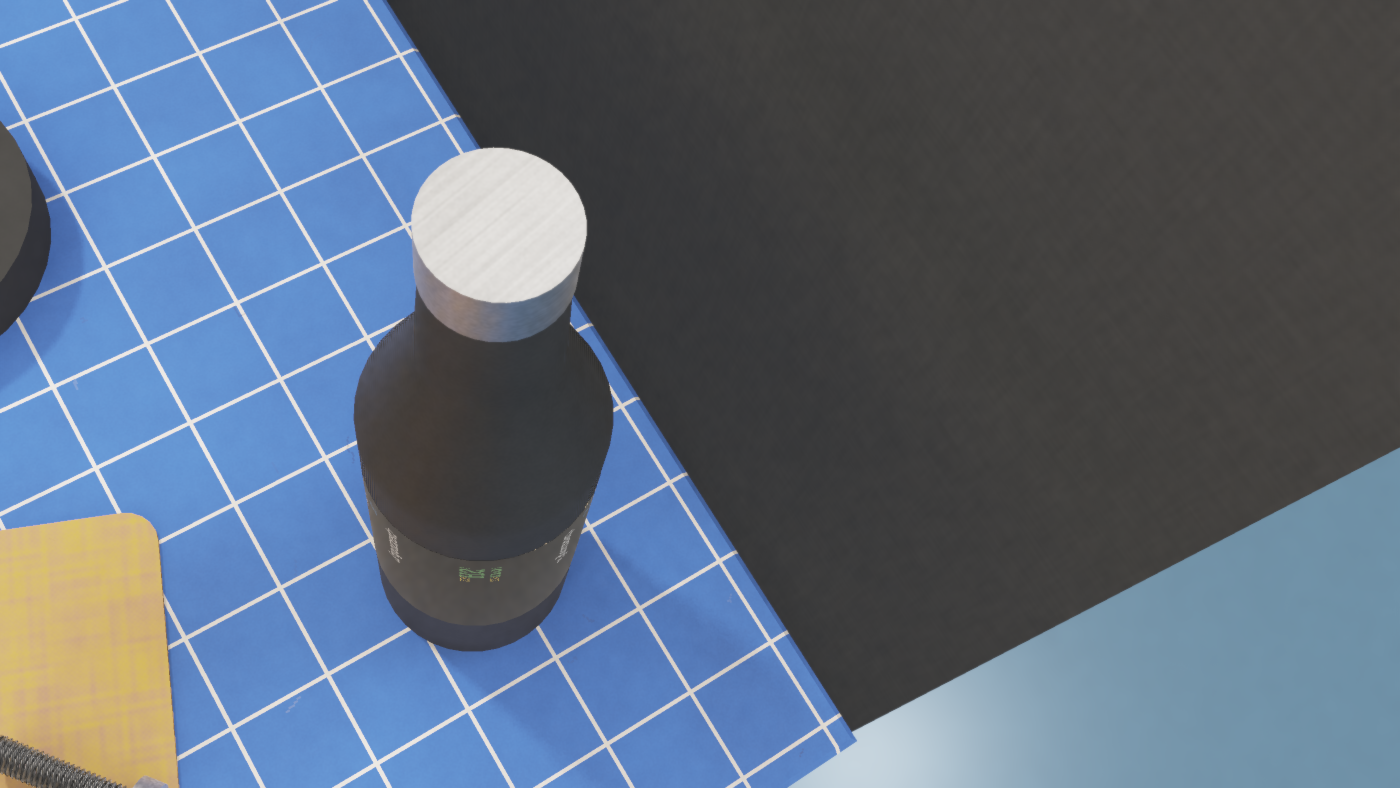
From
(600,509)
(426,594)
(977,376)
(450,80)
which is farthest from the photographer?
(450,80)

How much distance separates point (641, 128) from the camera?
2.400ft

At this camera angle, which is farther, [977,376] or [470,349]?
[977,376]

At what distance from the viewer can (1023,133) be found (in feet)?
1.504

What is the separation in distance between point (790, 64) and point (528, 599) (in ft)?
0.888

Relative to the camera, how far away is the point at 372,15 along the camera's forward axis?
522mm

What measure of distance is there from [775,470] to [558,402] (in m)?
0.506

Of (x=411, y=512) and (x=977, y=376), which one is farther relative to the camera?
(x=977, y=376)

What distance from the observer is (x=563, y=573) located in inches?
16.01

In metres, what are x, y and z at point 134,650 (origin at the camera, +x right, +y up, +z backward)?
(-0.171, -0.078, -0.426)

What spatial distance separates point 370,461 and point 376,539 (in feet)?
0.230

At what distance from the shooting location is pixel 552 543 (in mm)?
347

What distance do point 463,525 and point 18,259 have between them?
0.218 metres

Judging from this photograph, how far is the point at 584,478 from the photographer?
1.057ft

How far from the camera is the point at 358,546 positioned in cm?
45.0

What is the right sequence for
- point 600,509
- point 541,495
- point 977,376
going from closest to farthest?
1. point 541,495
2. point 600,509
3. point 977,376

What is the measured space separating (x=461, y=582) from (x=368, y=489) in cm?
3.7

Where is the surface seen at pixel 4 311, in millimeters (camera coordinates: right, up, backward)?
(-222, 26, -449)

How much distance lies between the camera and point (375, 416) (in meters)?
0.309

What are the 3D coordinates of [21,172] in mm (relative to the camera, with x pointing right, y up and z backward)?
(-217, 71, -451)

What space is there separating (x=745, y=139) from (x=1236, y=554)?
933 mm

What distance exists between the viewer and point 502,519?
314mm
